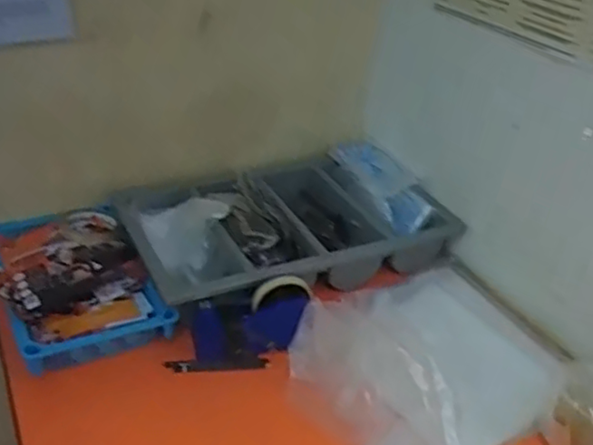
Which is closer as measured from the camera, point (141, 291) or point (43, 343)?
point (43, 343)

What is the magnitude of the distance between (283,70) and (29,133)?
49.4 cm

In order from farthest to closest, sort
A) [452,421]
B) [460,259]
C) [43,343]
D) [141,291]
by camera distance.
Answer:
[460,259] > [141,291] > [43,343] > [452,421]

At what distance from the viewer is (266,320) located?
34.40 inches

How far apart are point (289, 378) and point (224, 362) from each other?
97 millimetres

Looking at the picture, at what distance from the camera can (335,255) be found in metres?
0.972

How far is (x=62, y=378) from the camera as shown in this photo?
31.42 inches

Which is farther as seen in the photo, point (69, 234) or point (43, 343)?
point (69, 234)

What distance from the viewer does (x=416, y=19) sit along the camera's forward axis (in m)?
1.076

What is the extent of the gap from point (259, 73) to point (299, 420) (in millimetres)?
634

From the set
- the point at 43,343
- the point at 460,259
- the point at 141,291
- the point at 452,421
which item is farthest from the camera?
the point at 460,259

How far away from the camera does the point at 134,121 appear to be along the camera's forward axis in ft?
3.524

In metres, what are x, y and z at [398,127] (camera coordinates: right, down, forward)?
(0.183, -0.170, 1.161)

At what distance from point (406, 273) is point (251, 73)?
0.449 m

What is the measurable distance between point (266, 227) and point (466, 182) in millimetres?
345

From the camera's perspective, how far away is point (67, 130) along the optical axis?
990 millimetres

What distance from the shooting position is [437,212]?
42.87 inches

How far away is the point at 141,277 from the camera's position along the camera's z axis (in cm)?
95.2

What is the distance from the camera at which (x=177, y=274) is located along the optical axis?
1.017 meters

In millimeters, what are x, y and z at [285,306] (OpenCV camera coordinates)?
(-15, 115, 879)

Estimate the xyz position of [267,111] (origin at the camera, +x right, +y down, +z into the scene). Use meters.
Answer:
(-0.055, -0.207, 1.209)

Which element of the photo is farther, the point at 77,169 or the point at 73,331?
the point at 77,169

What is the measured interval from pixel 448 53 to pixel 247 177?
0.395 m
